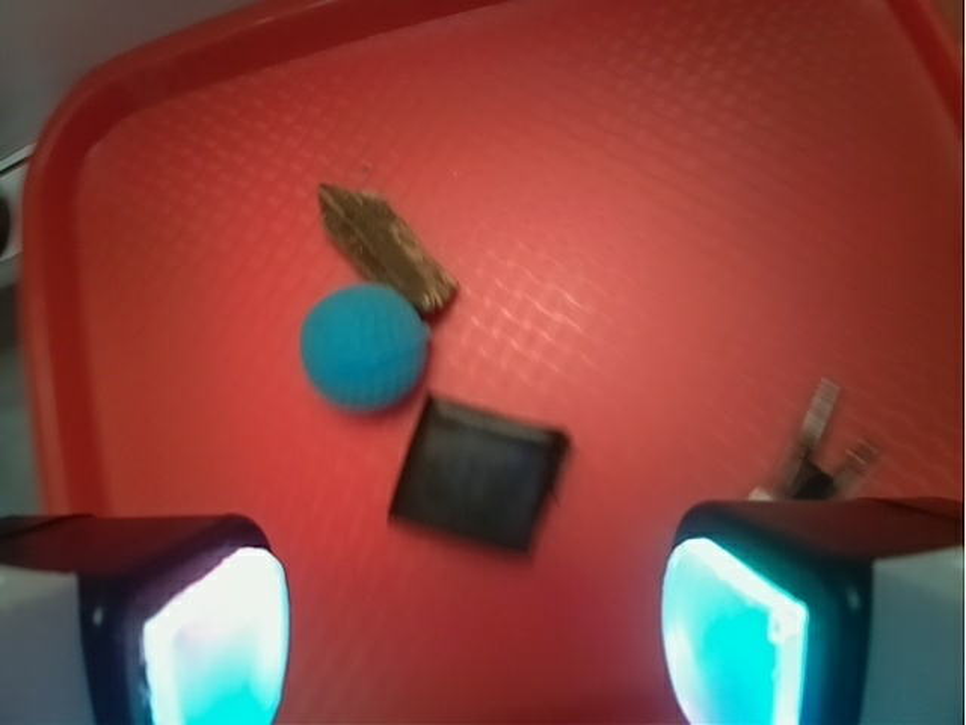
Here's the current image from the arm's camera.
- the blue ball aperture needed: 4.0 centimetres
